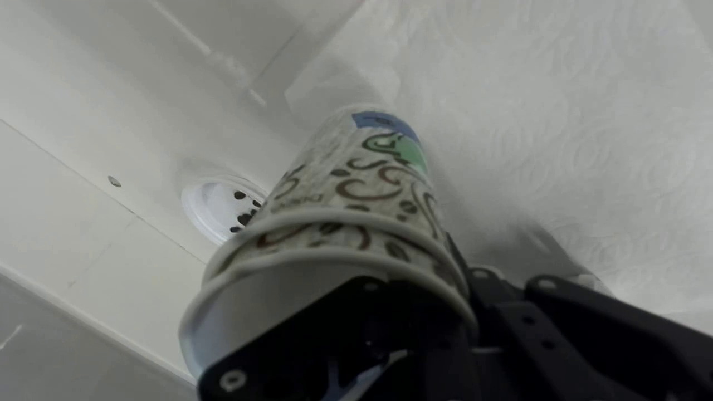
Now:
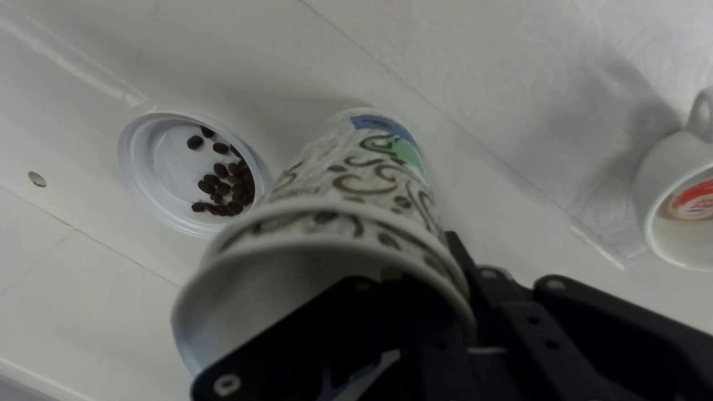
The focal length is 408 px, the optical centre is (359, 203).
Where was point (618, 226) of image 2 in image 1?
hidden
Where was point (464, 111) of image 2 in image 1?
hidden
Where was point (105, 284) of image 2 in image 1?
[158, 264]
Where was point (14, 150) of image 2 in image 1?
[100, 161]
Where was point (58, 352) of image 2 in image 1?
[127, 315]
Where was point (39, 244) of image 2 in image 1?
[113, 229]
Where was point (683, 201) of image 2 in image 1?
hidden
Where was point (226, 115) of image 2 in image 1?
[266, 184]
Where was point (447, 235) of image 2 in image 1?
on the gripper
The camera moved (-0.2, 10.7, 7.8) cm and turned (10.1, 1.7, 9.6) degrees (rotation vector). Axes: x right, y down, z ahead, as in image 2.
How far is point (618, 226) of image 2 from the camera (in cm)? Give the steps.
Match in image 1: hidden, so can't triangulate
Estimated depth ≈ 23.3 cm
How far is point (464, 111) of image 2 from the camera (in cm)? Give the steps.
Match in image 1: hidden, so can't triangulate
Estimated depth ≈ 21.0 cm
